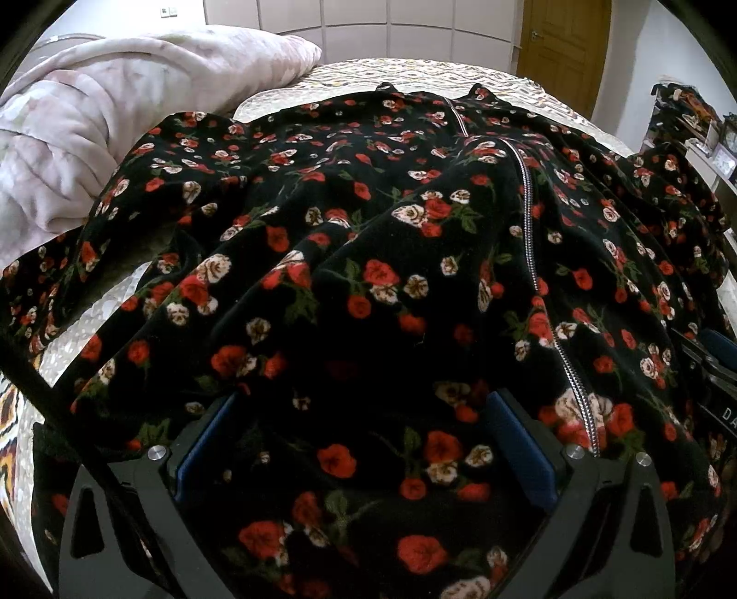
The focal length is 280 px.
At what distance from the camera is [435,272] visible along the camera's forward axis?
0.365 ft

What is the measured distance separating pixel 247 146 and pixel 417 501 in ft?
1.058

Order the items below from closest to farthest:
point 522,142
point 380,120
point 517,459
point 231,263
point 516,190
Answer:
point 517,459, point 231,263, point 516,190, point 522,142, point 380,120

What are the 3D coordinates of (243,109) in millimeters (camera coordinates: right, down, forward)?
(-220, -358, 381)

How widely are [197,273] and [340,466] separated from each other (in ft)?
0.313

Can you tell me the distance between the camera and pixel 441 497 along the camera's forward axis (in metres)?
0.077

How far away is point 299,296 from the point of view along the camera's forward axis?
103mm

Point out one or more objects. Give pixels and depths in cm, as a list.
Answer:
- floral robe (369, 286): 10.6 cm
- bed (415, 69): 66.8 cm

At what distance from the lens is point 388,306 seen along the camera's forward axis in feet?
0.338

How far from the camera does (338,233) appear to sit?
0.133 m

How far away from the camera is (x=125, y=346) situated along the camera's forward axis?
0.267ft

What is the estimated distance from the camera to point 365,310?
0.102m

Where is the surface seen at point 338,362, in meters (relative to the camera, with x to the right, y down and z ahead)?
(-0.010, 0.019, 0.099)

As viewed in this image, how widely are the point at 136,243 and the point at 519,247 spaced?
220mm

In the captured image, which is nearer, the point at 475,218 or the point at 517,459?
the point at 517,459

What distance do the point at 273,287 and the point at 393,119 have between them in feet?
0.900

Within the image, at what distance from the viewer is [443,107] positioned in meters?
0.269

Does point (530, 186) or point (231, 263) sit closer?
point (231, 263)
